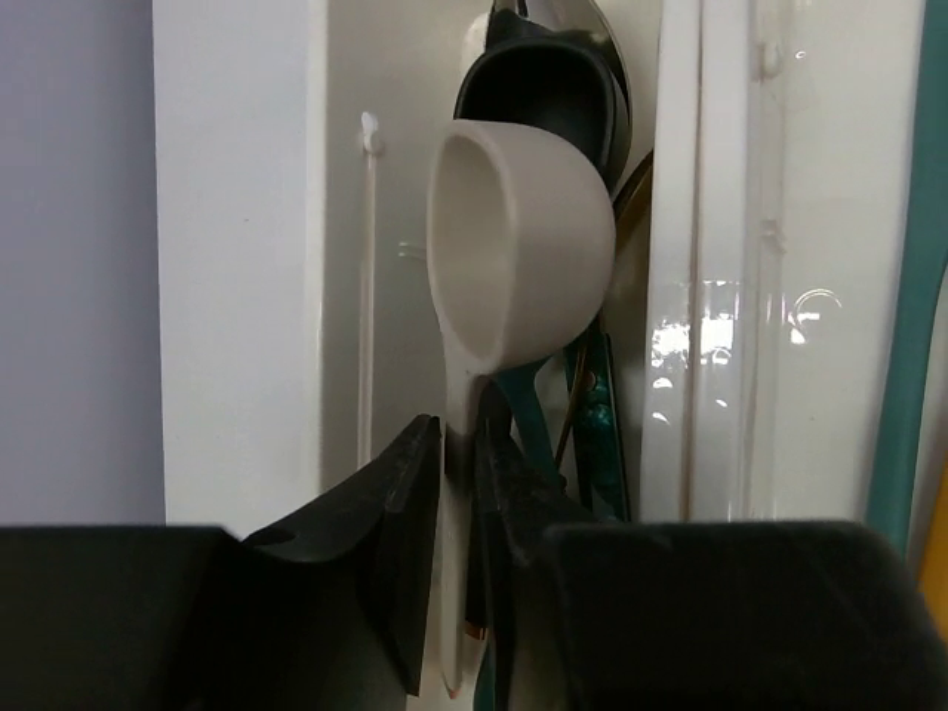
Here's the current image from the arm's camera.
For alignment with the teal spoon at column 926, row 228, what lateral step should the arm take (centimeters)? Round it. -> 10 right
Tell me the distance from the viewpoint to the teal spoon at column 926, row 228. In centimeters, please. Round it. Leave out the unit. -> 12
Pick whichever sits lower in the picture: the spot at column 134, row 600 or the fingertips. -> the spot at column 134, row 600
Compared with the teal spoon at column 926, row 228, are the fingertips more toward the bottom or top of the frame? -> bottom
